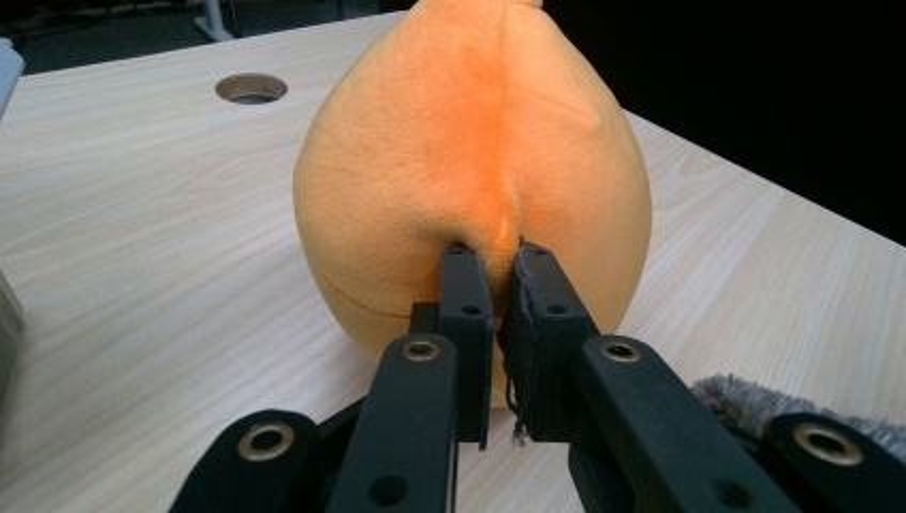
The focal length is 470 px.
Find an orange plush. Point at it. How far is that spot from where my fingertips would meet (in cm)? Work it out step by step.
Where the fingertips would meet: pixel (492, 287), depth ≈ 11.4 cm
Orange plush: pixel (471, 148), depth ≈ 10.5 cm
Forward = object depth - fingertip depth = 10.5 - 11.4 = -0.9 cm
Right of the fingertips ≈ -0.6 cm
Down from the fingertips ≈ -3.2 cm
Total distance = sqrt(forward^2 + right^2 + down^2) = sqrt((-0.9)^2 + (-0.6)^2 + (-3.2)^2) = 3.4 cm
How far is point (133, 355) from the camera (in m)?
0.18
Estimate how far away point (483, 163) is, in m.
0.10
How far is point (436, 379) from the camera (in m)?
0.07
